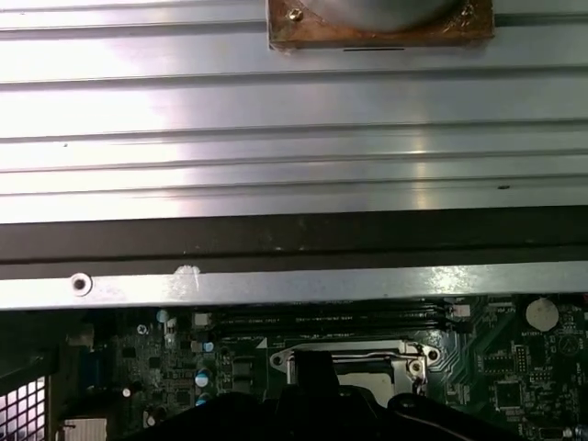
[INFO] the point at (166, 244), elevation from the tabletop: 180 millimeters
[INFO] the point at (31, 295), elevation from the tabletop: 179 millimeters
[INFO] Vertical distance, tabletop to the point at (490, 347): 34 millimeters
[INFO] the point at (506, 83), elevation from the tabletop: 0 millimeters
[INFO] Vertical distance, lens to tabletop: 256 millimeters
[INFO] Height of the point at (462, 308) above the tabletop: 50 millimeters
